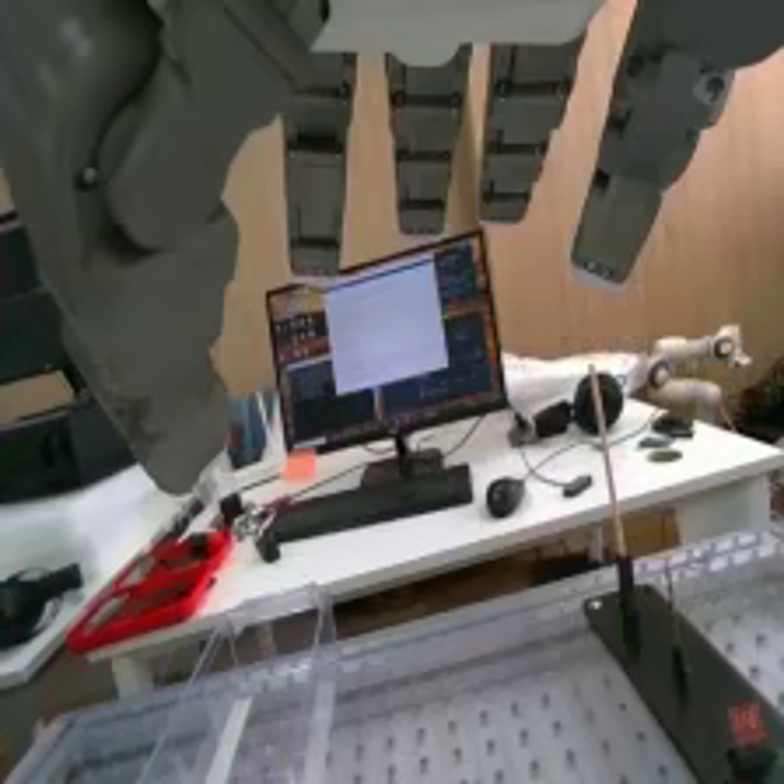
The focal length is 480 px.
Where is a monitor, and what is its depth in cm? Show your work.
Position in the image: (400, 344)
Endpoints: (276, 376), (493, 319)
Span in pixels = √((493 - 276)² + (376 - 319)²) = 224 px
Physical span ≈ 52.6 cm
Depth = focal length × physical span / span in pixels = 480 × 52.6 / 224 = 112.7 cm
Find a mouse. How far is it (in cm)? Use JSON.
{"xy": [505, 495], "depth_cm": 83.4}
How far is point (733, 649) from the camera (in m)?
0.367
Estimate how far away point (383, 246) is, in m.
2.676
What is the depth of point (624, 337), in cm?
266.1
